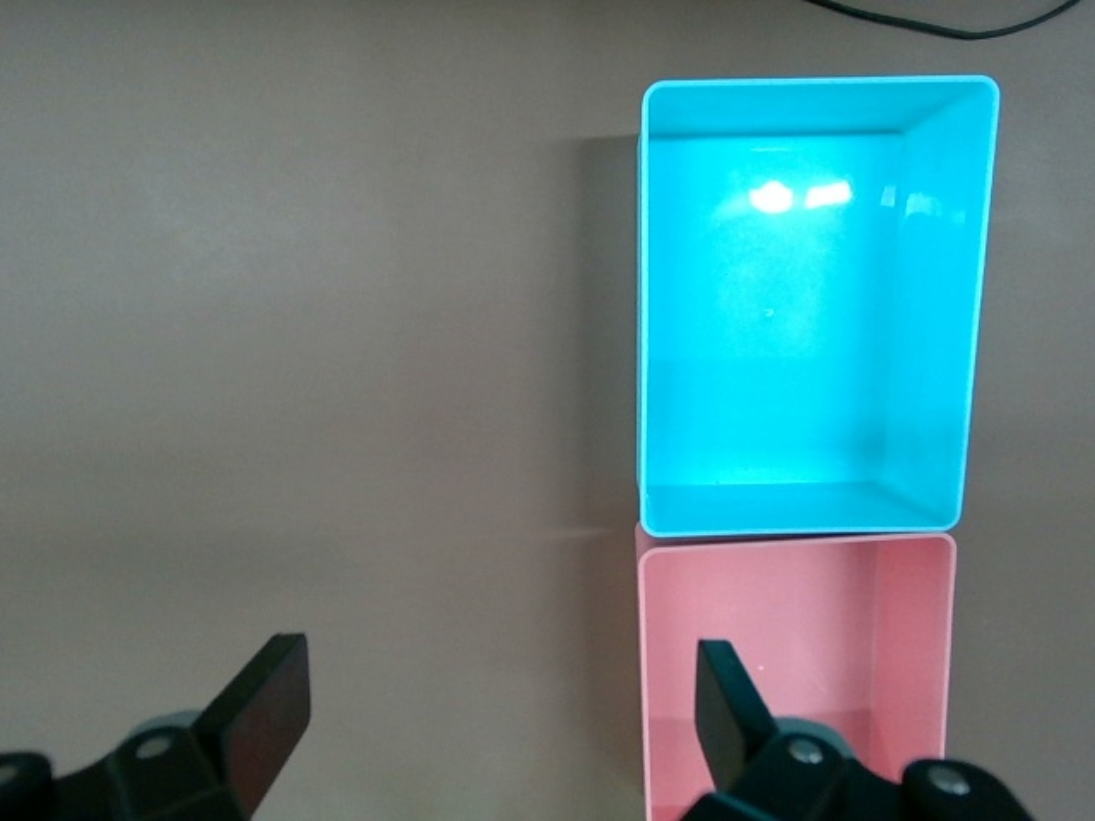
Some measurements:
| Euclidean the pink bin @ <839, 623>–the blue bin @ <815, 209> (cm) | 37.2 |
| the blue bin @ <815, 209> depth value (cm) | 55.2 |
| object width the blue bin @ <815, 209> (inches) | 9.8 |
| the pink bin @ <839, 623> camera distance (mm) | 608 |
